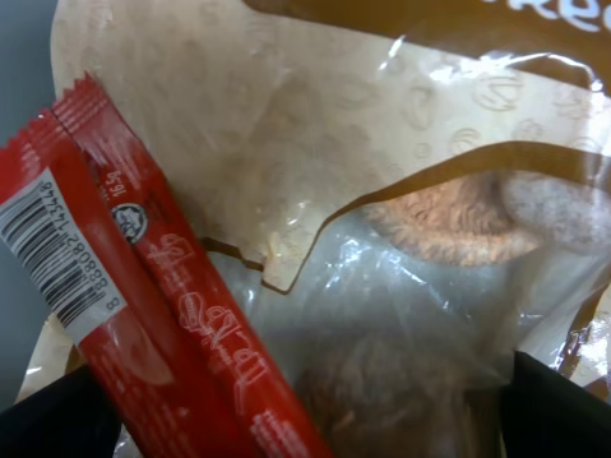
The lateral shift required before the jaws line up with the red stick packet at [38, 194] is 4.4 centimeters left.
